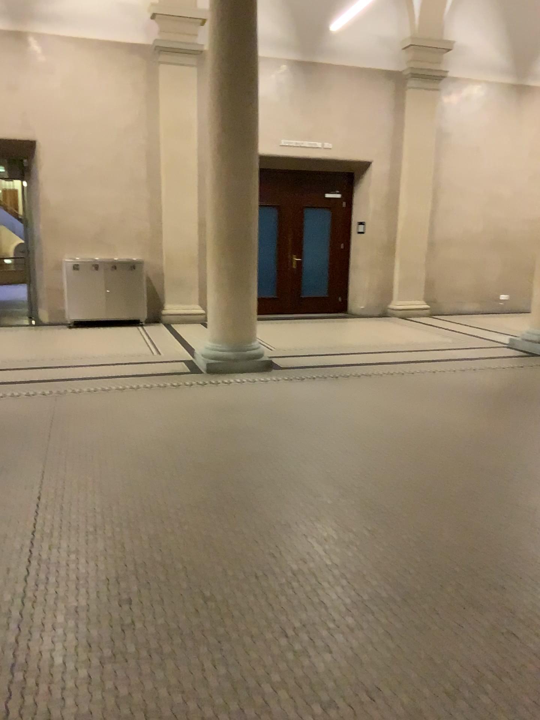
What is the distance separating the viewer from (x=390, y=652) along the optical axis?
79.5 inches

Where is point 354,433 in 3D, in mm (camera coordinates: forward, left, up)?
(4309, -615, -583)

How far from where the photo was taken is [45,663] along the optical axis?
1.94m

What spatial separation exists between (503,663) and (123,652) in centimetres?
126

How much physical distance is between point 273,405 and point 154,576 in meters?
2.60

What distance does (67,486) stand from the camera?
3301 mm

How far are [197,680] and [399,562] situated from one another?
1.07 meters

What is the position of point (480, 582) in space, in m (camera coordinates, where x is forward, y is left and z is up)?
(2.45, -0.87, -0.94)

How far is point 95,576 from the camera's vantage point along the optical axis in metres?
2.44

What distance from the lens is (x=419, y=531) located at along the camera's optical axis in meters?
2.87

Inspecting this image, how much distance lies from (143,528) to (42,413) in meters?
2.17

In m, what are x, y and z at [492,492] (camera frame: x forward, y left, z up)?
(3.32, -1.24, -0.78)

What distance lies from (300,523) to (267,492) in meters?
0.38

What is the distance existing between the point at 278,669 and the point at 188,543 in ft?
2.92

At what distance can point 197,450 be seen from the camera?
12.8 ft

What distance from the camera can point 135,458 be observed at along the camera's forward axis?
372cm

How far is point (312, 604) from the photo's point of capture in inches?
89.8

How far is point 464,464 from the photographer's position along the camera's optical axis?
3742 millimetres
